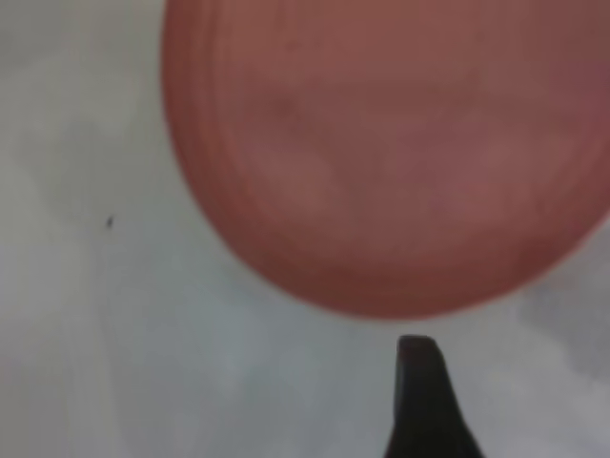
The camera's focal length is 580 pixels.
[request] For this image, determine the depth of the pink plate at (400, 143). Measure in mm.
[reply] That's 238 mm.
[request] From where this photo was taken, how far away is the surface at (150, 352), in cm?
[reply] It's roughly 31.8 cm from the lens.
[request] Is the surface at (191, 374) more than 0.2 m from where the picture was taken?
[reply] yes
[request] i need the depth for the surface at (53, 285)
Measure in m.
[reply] Around 0.351 m.
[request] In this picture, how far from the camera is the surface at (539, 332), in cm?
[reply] Estimated at 22.0 cm.
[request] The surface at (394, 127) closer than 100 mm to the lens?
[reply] no
